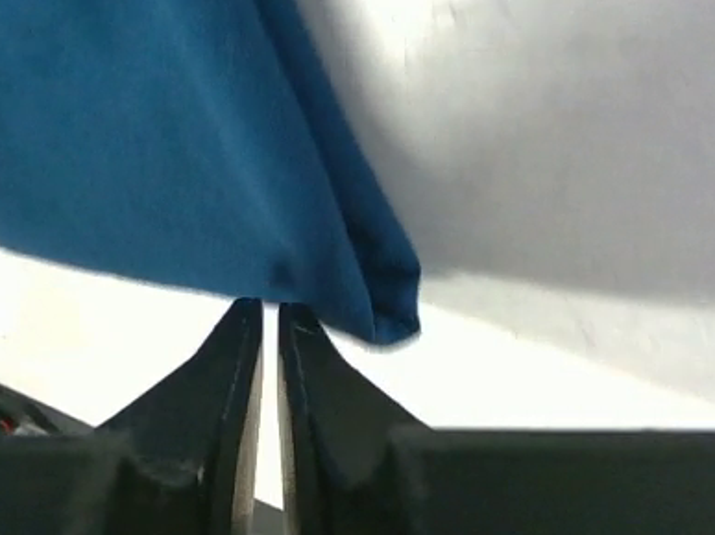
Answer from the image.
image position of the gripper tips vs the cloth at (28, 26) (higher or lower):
Lower
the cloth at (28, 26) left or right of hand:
Left
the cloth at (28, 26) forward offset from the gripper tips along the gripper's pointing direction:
1 inch
